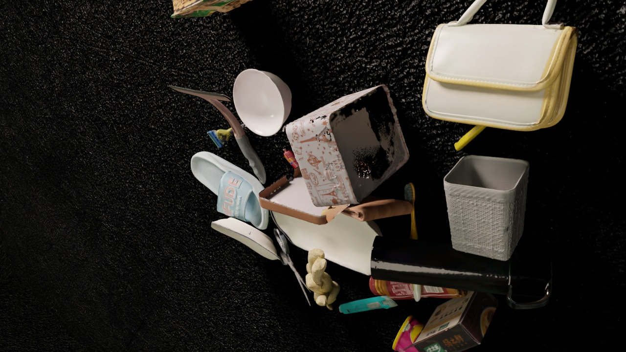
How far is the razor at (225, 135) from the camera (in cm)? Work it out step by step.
Edges: (215, 145), (244, 123)
True size across the view ≈ 7.3 cm
Size in the image = √((244 − 215)² + (145 − 123)²) = 36 px
Focal length ≈ 450 px
Distance from the camera = focal length × true size / size in the image = 450 × 7.3 / 36 = 91.2 cm
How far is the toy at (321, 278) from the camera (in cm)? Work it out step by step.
Edges: (308, 255), (332, 309)
True size across the view ≈ 11.7 cm
Size in the image = √((332 − 308)² + (309 − 255)²) = 59 px
Distance from the camera = focal length × true size / size in the image = 450 × 11.7 / 59 = 89.2 cm
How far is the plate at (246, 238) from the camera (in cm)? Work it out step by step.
Edges: (212, 221), (279, 258)
True size across the view ≈ 16.6 cm
Size in the image = √((279 − 212)² + (258 − 221)²) = 77 px
Distance from the camera = focal length × true size / size in the image = 450 × 16.6 / 77 = 97.0 cm
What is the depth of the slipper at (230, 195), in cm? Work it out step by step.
Edges: (191, 169), (268, 211)
True size across the view ≈ 19.0 cm
Size in the image = √((268 − 191)² + (211 − 169)²) = 88 px
Distance from the camera = focal length × true size / size in the image = 450 × 19.0 / 88 = 97.2 cm
